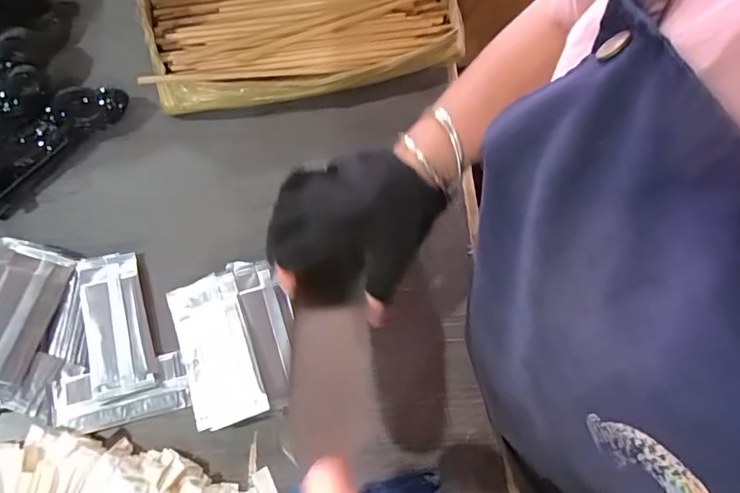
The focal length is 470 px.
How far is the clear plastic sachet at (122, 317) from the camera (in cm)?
40.2
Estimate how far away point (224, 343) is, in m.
0.39
